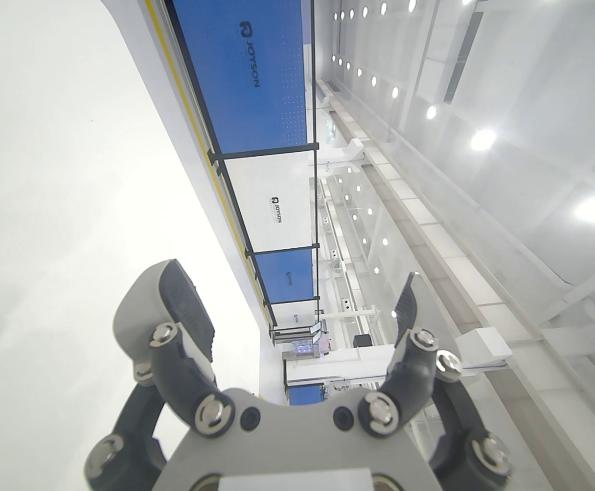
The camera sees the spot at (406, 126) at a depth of 177.6in.
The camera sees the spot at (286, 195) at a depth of 99.0in.
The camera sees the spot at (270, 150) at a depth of 88.0in.
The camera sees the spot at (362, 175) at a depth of 233.4in.
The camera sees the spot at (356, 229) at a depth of 243.6in.
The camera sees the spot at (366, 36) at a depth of 207.5in.
